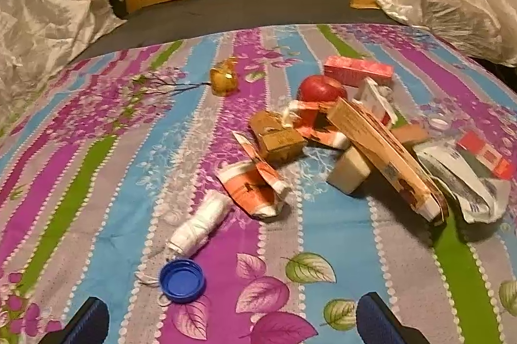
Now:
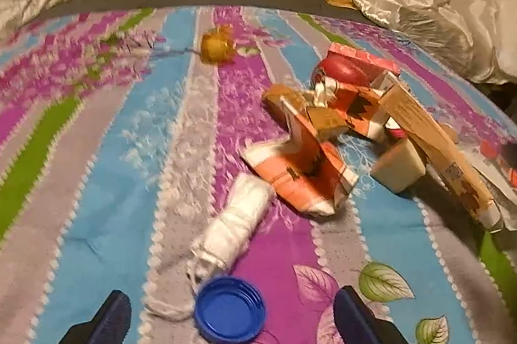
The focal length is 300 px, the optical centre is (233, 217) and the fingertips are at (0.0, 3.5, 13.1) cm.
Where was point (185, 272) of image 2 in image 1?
[165, 257]
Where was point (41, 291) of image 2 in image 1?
[80, 271]
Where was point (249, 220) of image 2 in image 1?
[207, 223]
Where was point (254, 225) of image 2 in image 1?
[212, 226]
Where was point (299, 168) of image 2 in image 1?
[255, 182]
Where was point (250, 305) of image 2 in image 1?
[198, 278]
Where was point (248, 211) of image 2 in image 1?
[207, 216]
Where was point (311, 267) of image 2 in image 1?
[250, 255]
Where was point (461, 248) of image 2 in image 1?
[408, 240]
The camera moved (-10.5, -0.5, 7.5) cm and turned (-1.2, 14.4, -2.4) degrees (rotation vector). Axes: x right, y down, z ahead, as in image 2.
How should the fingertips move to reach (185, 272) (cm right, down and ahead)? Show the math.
Match in image 1: (165, 257)
Lens distortion: small
Corrected for the turn = (165, 257) rotated by (1.2, -14.4, 2.4) degrees = (78, 249)
Disparity in x = 78 - 185 = -107 px
Pixels from centre = 78 - 233 = -155 px
Depth = (focal length * move right - pixels from centre * move ahead) / disparity = (300 * (-10.5) - (-155) * 7.5) / (-107) = (-3150 - (-1162.5)) / (-107) = -1987.5 / (-107) = 18.6 cm
Right of the camera = (x - centre x) * depth / focal length = (185 - 233) * 18.6 / 300 = -3.0 cm
Down from the camera = (y - centre y) * depth / focal length = (272 - 217) * 18.6 / 300 = 3.4 cm
From the fingertips = (right, down, depth) - fingertips = (-3.0, 3.4, 18.6) - (0.0, 3.5, 13.1) = (-3.0, -0.1, 5.5) cm
Between the fingers? no
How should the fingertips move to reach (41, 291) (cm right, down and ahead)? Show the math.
Match in image 1: (80, 271)
Lens distortion: large, but it has little effect on this depth
Corrected for the turn = (80, 271) rotated by (1.2, -14.4, 2.4) degrees = (-33, 265)
Disparity in x = -33 - 41 = -74 px
Pixels from centre = -33 - 233 = -266 px
Depth = (focal length * move right - pixels from centre * move ahead) / disparity = (300 * (-10.5) - (-266) * 7.5) / (-74) = (-3150 - (-1995)) / (-74) = -1155 / (-74) = 15.6 cm
Right of the camera ~ -12.1 cm
Down from the camera ~ 4.6 cm
From the fingertips = (right, down, depth) - fingertips = (-12.1, 4.6, 15.6) - (0.0, 3.5, 13.1) = (-12.1, 1.1, 2.5) cm
Between the fingers? no
